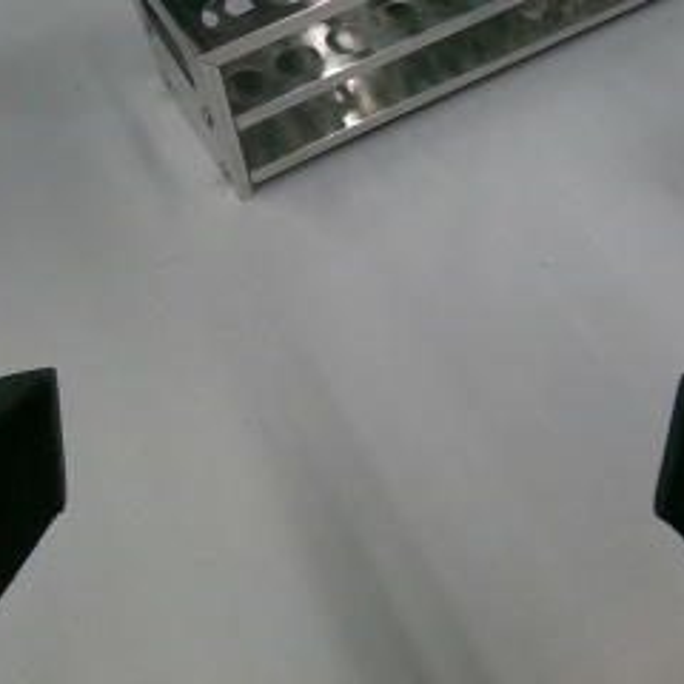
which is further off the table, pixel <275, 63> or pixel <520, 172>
pixel <275, 63>

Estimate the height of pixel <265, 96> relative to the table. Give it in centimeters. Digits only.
4.3

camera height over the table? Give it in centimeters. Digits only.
20.2

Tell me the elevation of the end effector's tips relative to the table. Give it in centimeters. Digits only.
10.0

